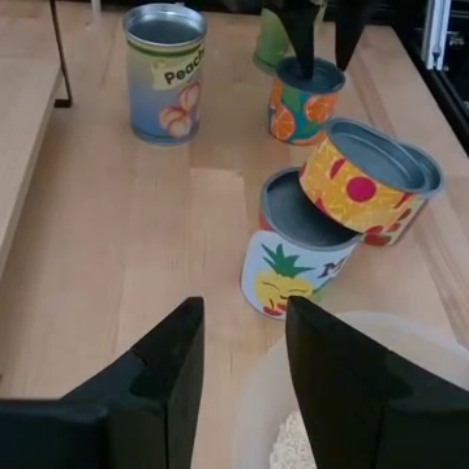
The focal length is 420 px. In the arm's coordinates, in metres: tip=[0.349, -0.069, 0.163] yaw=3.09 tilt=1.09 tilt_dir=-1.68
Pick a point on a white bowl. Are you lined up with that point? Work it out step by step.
White bowl: at (418, 344)
Spot straight below the gripper: below the picture
Offset right in the picture ≈ 0.128 m
Offset up in the picture ≈ 0.061 m
Picture right, in the arm's axes = (cos(yaw), sin(yaw)) = (cos(3.09), sin(3.09)) = (-0.999, 0.052)
Picture up, in the arm's axes = (-sin(yaw), cos(yaw)) = (-0.052, -0.999)
Move = offset right × picture right + offset up × picture up = 0.128 × (-0.999, 0.052) + 0.061 × (-0.052, -0.999) = (-0.131, -0.054) m
Target = tip + move = (0.349, -0.069) + (-0.131, -0.054) = (0.218, -0.123) m
Length of the move = √((-0.131)² + (-0.054)²) = 0.142 m
Lined up (within 0.02 m)? 0.142 ≥ 0.02, so no
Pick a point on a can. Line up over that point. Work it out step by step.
Can: at (164, 26)
Spot straight below the gripper: below the picture
Offset right in the picture ≈ -0.039 m
Offset up in the picture ≈ 0.301 m
Picture right, in the arm's axes = (cos(yaw), sin(yaw)) = (cos(3.09), sin(3.09)) = (-0.999, 0.052)
Picture up, in the arm's axes = (-sin(yaw), cos(yaw)) = (-0.052, -0.999)
Move = offset right × picture right + offset up × picture up = -0.039 × (-0.999, 0.052) + 0.301 × (-0.052, -0.999) = (0.023, -0.303) m
Target = tip + move = (0.349, -0.069) + (0.023, -0.303) = (0.372, -0.372) m
Length of the move = √(0.023² + (-0.303)²) = 0.304 m
Lined up already (within 0.02 m)? 0.304 ≥ 0.02, so no
